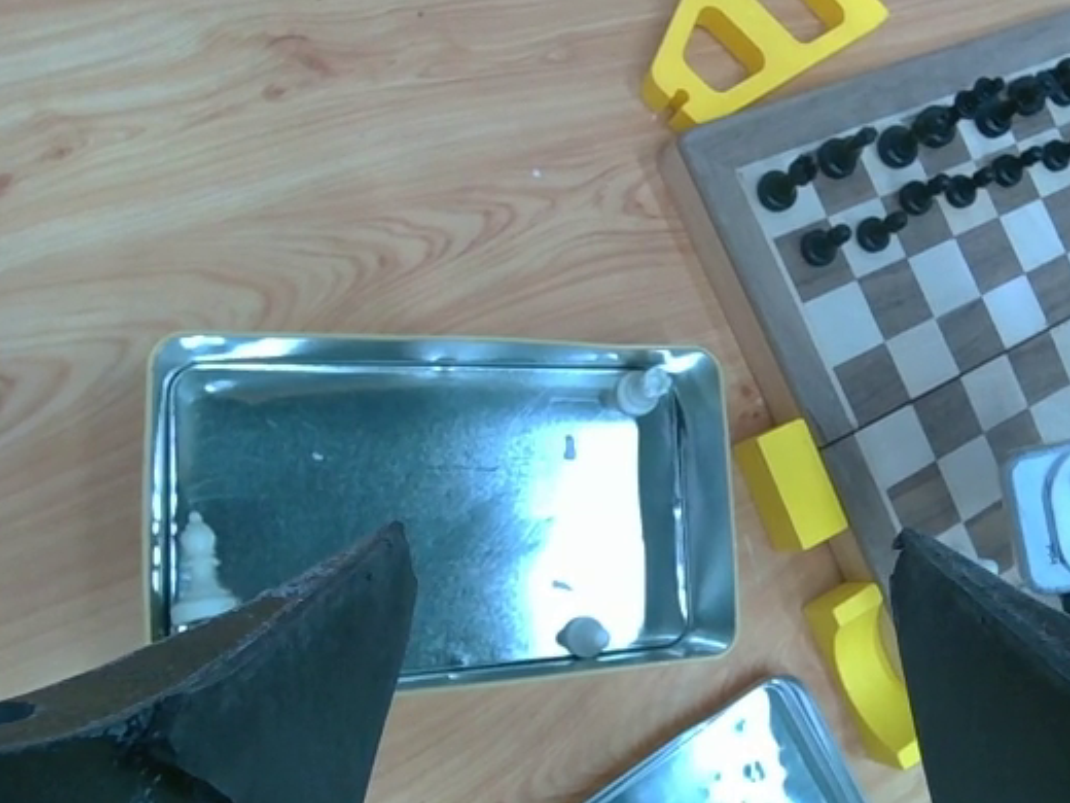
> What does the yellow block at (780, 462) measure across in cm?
roughly 3.2 cm
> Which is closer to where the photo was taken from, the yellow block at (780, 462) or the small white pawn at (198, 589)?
The small white pawn, I think.
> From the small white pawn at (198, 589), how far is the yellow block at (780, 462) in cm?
Close to 21.9 cm.
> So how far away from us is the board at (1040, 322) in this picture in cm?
The depth is 42.5 cm.
